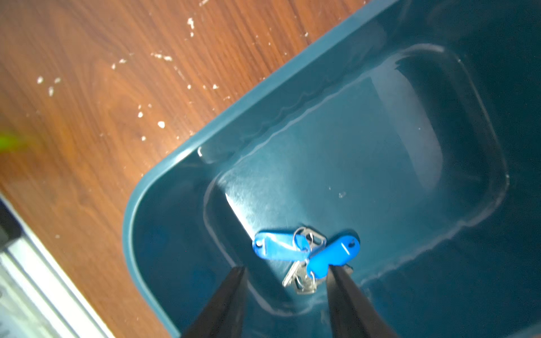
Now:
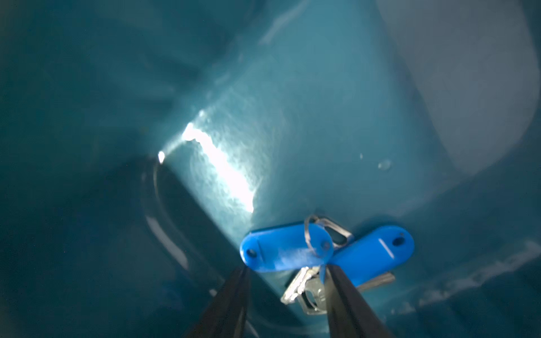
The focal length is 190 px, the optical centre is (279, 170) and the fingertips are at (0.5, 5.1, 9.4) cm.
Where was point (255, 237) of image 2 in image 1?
[262, 235]
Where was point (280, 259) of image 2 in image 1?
[276, 252]
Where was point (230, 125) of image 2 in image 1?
[259, 166]
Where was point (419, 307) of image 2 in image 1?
[362, 283]
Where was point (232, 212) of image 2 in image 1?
[253, 216]
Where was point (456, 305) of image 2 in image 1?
[384, 281]
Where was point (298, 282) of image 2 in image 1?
[293, 270]
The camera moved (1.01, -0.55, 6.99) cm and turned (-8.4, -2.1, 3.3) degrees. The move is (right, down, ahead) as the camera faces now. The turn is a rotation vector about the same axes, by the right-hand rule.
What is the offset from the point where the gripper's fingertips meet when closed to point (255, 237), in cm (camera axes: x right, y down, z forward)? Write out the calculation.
Match in image 1: (262, 235)
Lens distortion: small, but non-square pixels can throw off triangulation
Depth by eye ≈ 9.5 cm
Right of the camera ≈ -1.2 cm
Down from the camera ≈ 3.2 cm
From the fingertips = (right, down, depth) − fingertips = (-1.2, 3.2, 9.5) − (0.5, 5.1, 9.4) = (-1.7, -1.9, 0.1) cm
Between the fingers? maybe
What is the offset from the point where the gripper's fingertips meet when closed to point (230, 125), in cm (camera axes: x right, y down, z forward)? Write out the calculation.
Match in image 1: (259, 166)
Lens distortion: small
With the camera's turn undone = (259, 166) rotated by (8.4, 2.1, -3.3) degrees = (265, 139)
Disparity in x = 265 − 230 = 35 px
Pixels from centre = 265 − 279 = -14 px
Depth = (focal length × move right − pixels from centre × move ahead) / disparity = (190 × 1.01 − (-14) × 6.99) / 35 = (191.9 − (-97.86)) / 35 = 289.76 / 35 = 8.3 cm
Right of the camera ≈ -2.2 cm
Down from the camera ≈ -1.8 cm
From the fingertips = (right, down, depth) − fingertips = (-2.2, -1.8, 8.3) − (0.5, 5.1, 9.4) = (-2.7, -6.9, -1.1) cm
Between the fingers? no
